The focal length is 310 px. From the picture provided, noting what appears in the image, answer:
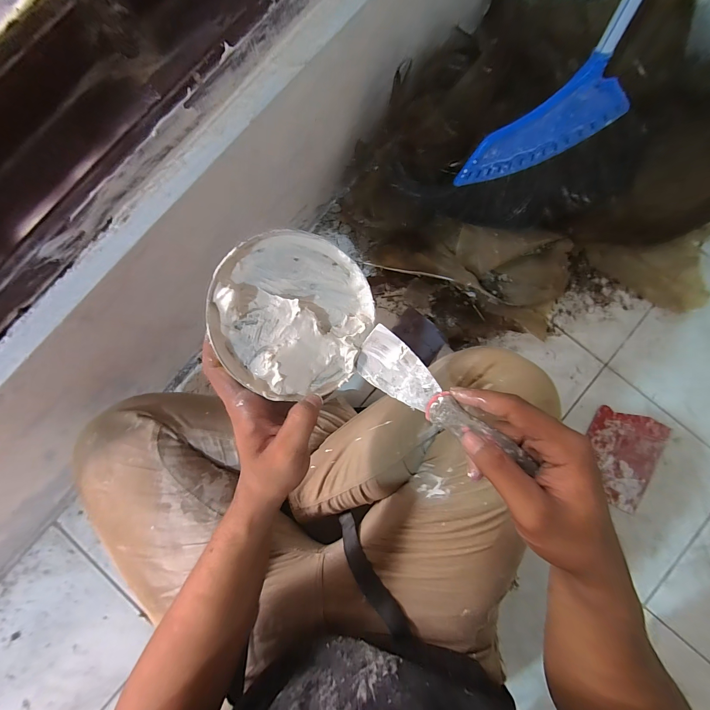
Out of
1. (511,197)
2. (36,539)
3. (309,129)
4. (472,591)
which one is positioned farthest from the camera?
(36,539)

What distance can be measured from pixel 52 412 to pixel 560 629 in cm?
63.9

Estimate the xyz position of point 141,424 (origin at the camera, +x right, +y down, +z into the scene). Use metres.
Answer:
(-0.277, 0.090, 0.406)

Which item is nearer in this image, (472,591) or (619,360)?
(472,591)

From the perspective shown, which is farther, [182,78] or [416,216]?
[416,216]

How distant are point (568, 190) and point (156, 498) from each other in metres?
0.792

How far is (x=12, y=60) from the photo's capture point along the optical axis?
0.269 m

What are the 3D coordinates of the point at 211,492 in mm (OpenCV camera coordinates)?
(-192, 183, 417)

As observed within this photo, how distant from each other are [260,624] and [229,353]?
1.159ft

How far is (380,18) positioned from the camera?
0.402m

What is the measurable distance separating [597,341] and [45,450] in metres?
0.959

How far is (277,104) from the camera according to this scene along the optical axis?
14.15 inches

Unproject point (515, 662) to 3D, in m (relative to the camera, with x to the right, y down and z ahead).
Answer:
(0.291, 0.559, 0.568)

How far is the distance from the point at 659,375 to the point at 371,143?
2.238 feet

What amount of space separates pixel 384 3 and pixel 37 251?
48.8 centimetres

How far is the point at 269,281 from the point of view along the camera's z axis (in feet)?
0.915

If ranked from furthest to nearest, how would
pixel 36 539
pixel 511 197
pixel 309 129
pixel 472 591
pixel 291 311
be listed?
pixel 36 539, pixel 511 197, pixel 309 129, pixel 472 591, pixel 291 311

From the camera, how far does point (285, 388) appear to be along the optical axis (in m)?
0.280

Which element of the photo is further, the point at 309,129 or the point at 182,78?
the point at 309,129

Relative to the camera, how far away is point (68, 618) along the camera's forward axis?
591mm

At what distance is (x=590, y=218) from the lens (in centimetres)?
57.9

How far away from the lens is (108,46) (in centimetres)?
30.0

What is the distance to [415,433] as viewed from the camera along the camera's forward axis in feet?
1.220
